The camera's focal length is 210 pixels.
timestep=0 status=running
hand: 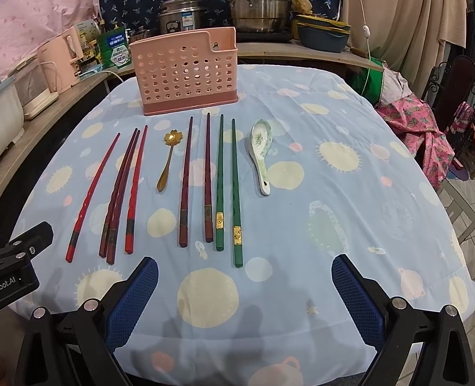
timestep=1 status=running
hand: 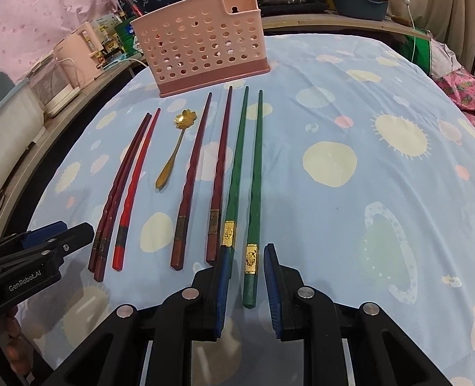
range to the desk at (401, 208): 124 mm
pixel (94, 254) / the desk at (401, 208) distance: 259 mm
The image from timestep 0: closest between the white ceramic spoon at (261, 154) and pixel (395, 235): pixel (395, 235)
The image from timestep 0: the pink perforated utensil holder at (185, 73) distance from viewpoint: 325 mm
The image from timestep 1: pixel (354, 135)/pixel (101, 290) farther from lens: pixel (354, 135)
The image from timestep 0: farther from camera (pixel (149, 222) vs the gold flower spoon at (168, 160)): the gold flower spoon at (168, 160)
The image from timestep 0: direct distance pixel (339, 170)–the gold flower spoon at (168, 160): 228 mm
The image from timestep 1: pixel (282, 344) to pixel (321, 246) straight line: 65 mm
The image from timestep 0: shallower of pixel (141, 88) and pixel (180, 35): pixel (180, 35)
